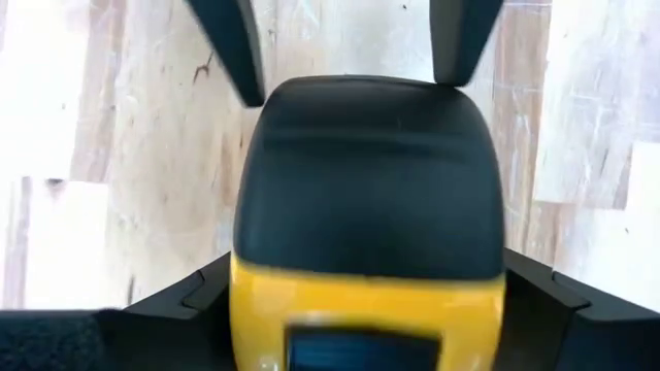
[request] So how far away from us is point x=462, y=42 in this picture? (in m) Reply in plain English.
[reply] Looking through the camera, point x=462, y=42 is about 0.072 m away.
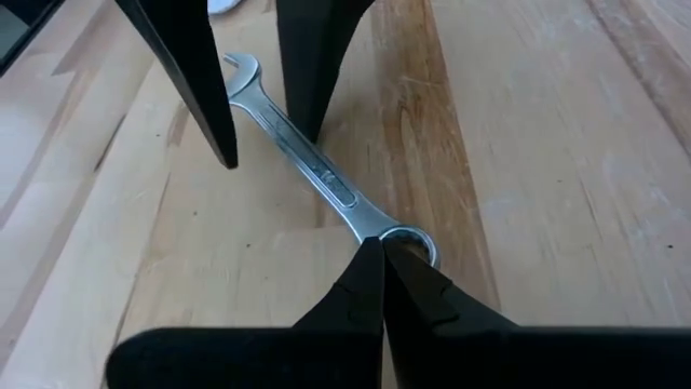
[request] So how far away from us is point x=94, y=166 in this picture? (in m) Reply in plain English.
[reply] Looking through the camera, point x=94, y=166 is about 0.136 m away.
